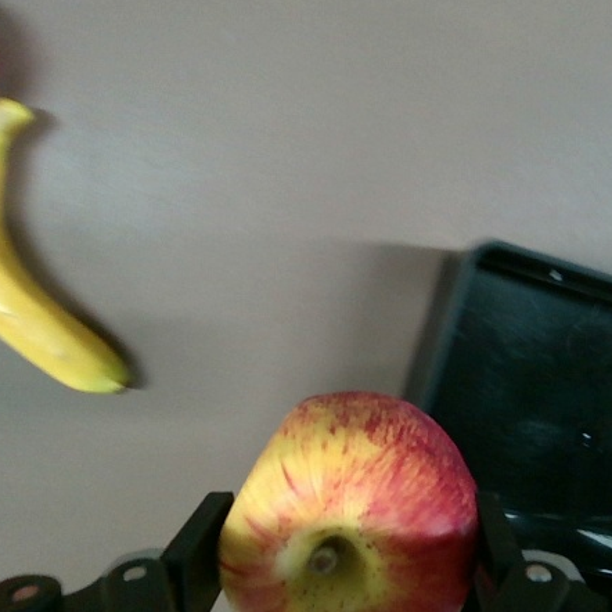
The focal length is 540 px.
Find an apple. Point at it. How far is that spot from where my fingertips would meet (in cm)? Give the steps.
Where the fingertips would meet: pixel (351, 532), depth ≈ 16.4 cm
Apple: pixel (348, 544), depth ≈ 13.0 cm
Ahead = object depth - fingertip depth = 13.0 - 16.4 = -3.4 cm
Right of the fingertips ≈ 0.1 cm
Down from the fingertips ≈ -1.0 cm
Distance = sqrt(ahead^2 + right^2 + down^2) = sqrt((-3.4)^2 + 0.1^2 + (-1.0)^2) = 3.5 cm
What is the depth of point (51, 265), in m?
0.362
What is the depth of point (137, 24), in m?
0.337
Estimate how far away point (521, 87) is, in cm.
36.3
